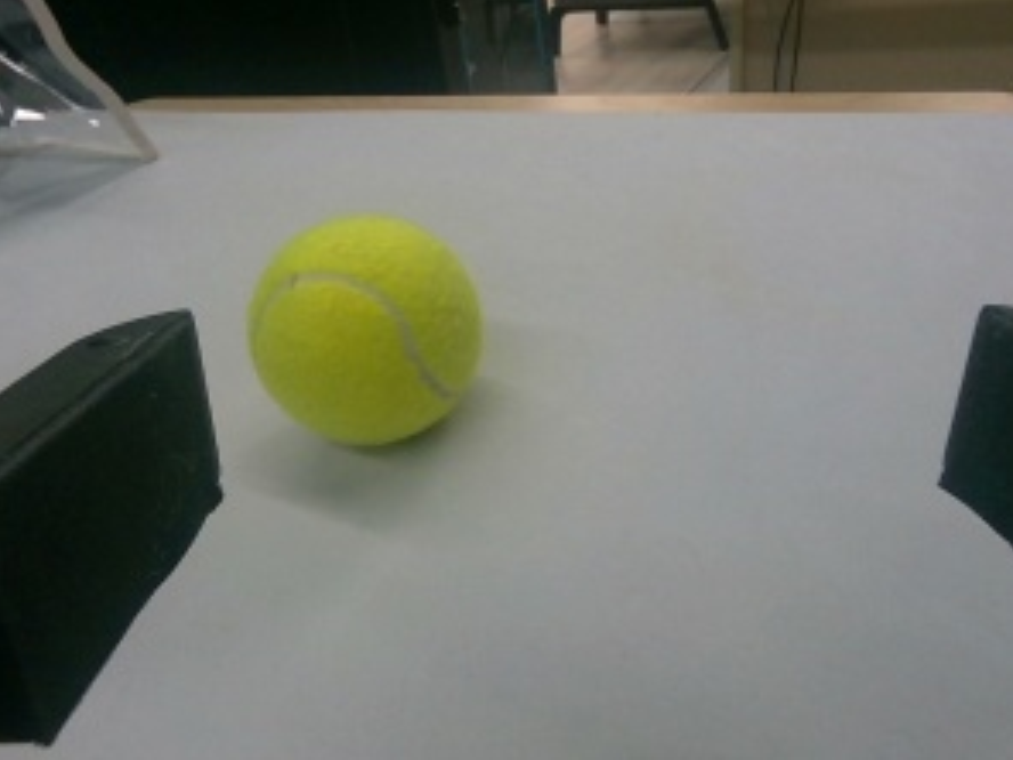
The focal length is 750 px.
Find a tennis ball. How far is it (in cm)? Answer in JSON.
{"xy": [364, 306], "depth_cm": 18.9}
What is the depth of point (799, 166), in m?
0.35
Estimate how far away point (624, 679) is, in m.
0.15
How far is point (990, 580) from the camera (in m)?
0.16
